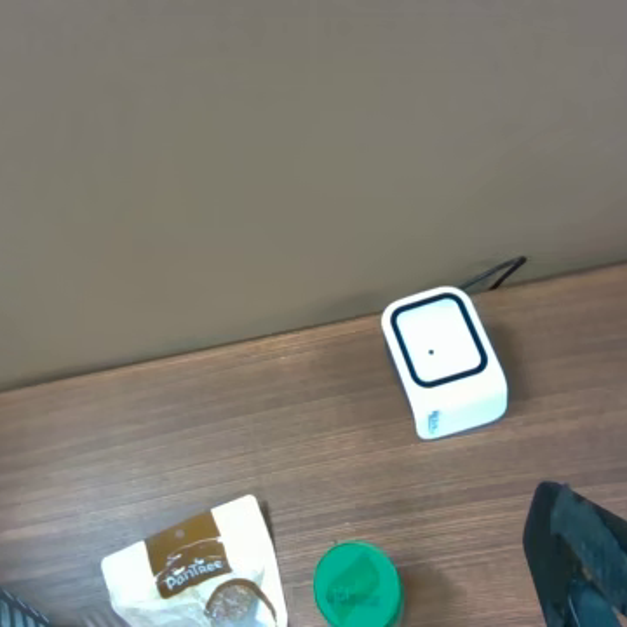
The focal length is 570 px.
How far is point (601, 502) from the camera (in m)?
0.487
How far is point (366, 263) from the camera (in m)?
0.625
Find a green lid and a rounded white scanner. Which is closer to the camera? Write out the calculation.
Green lid: at (357, 589), depth: about 42.3 cm
Rounded white scanner: at (443, 356), depth: about 53.1 cm
Depths: 42.3 < 53.1
Closer to the camera: green lid
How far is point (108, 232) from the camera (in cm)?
56.9
